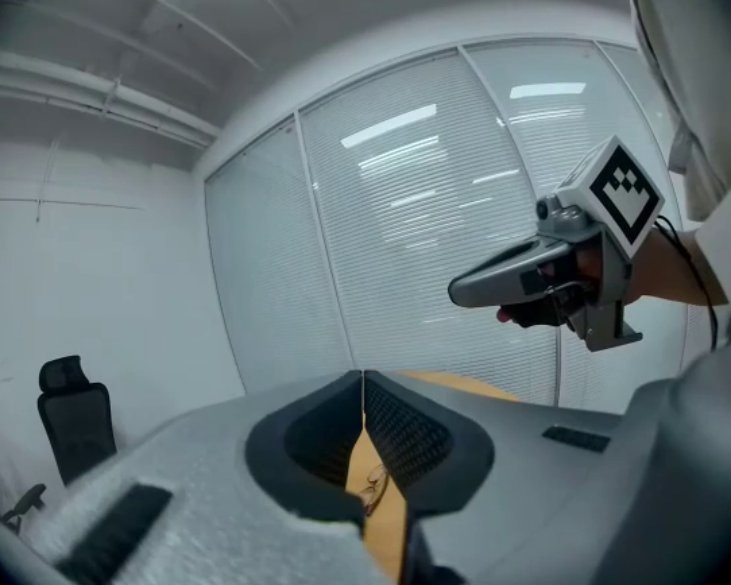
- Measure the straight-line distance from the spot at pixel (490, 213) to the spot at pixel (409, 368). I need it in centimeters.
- about 86 cm
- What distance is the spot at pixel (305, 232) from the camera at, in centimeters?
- about 111 cm
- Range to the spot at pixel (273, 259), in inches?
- about 48 in
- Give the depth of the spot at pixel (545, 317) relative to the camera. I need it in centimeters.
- about 16 cm
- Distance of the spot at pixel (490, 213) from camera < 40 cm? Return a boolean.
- false
